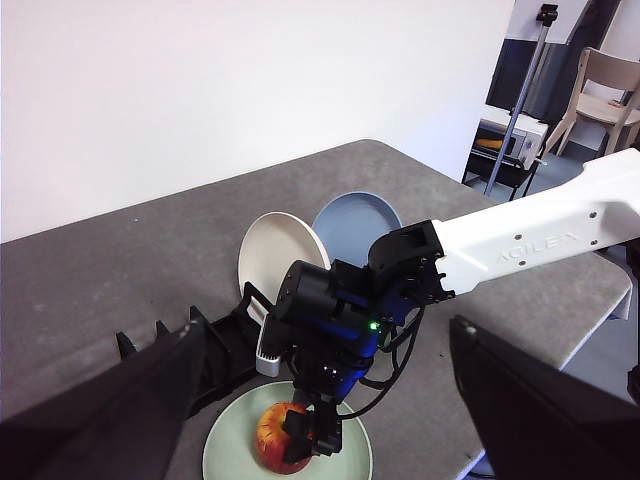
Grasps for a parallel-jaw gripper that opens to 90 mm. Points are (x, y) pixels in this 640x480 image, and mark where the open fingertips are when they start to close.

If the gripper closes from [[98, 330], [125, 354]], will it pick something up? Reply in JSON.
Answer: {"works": false, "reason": "finger_hits_object"}

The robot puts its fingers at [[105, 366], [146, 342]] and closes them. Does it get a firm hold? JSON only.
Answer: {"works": true}

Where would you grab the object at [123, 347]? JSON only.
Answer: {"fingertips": [[114, 361], [139, 347]]}

